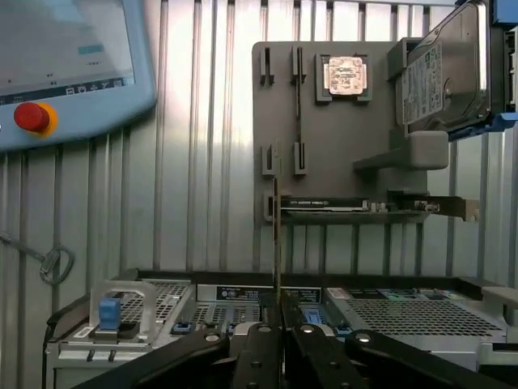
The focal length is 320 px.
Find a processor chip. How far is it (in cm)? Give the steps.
Pixel: (348, 80)
Edge pixels: (347, 57), (347, 95)
Span in pixels = 95 - 57 = 38 px
Actual span: about 4.4 cm
Depth = focal length * actual span / span in pixels = 320 * 4.4 / 38 = 37.1 cm
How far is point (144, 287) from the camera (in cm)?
24.6
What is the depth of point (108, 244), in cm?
37.6
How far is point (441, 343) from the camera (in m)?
0.231
